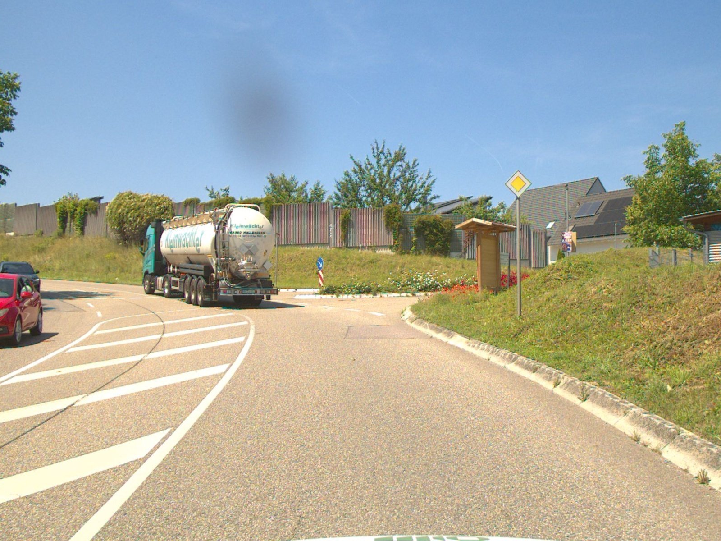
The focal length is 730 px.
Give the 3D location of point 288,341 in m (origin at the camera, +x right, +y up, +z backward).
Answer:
(-1.50, -1.41, -15.35)

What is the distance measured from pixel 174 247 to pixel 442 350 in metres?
24.0

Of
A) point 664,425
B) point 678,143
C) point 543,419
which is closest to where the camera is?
point 664,425

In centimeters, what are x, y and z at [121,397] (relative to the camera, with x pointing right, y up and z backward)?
(-284, -144, -881)

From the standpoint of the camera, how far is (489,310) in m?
18.2

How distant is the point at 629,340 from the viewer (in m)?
9.70

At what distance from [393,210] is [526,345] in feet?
133

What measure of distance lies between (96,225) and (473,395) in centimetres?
7163

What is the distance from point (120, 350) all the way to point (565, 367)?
28.2 feet

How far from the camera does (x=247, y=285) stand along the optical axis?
27966mm

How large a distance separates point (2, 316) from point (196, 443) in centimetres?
1102

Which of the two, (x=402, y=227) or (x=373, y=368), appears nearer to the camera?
(x=373, y=368)

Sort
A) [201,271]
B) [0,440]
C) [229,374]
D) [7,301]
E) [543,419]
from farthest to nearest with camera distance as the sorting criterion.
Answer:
1. [201,271]
2. [7,301]
3. [229,374]
4. [543,419]
5. [0,440]

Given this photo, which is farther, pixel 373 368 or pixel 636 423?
pixel 373 368

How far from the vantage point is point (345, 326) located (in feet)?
61.2

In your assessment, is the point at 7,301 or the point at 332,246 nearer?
the point at 7,301

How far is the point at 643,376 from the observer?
8.15 metres

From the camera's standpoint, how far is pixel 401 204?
57.2m

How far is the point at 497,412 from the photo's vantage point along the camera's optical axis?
7.58 m

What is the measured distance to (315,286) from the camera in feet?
141

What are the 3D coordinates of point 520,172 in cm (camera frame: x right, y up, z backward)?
(344, 201, -1549)

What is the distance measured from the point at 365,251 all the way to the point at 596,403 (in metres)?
44.6

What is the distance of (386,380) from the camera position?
9823 millimetres
